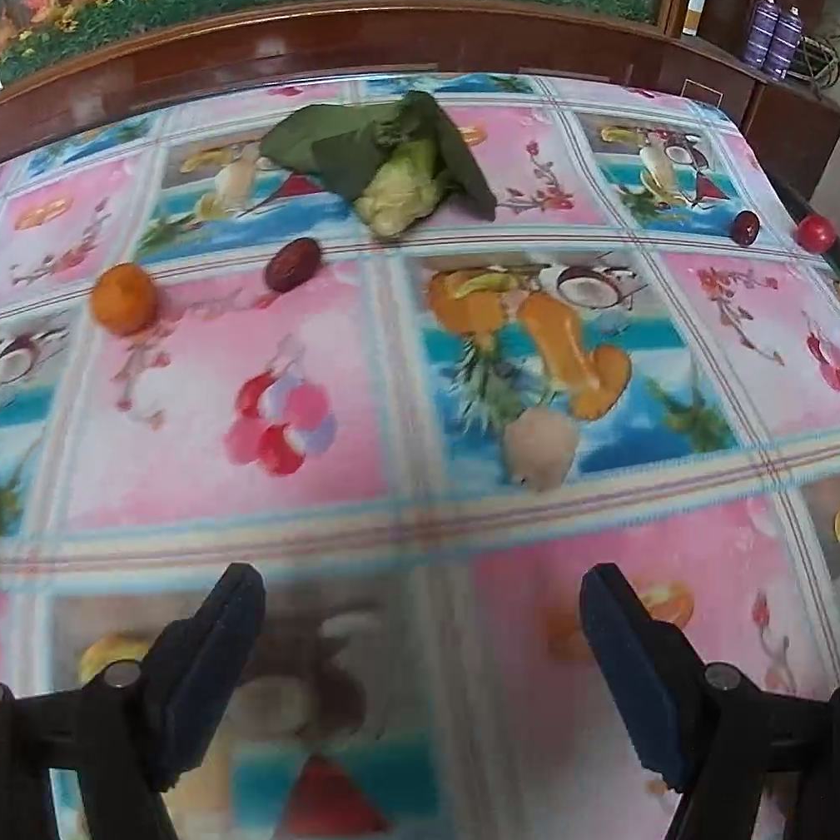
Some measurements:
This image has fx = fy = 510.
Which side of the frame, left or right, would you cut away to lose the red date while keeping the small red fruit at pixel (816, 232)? left
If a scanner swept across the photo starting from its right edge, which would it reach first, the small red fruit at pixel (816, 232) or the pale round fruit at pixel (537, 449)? the small red fruit
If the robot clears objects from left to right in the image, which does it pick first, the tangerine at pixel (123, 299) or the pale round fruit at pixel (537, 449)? the tangerine
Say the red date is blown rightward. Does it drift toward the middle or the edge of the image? the middle
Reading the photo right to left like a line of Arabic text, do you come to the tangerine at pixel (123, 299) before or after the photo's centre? after
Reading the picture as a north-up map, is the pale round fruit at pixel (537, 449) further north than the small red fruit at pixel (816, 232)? no
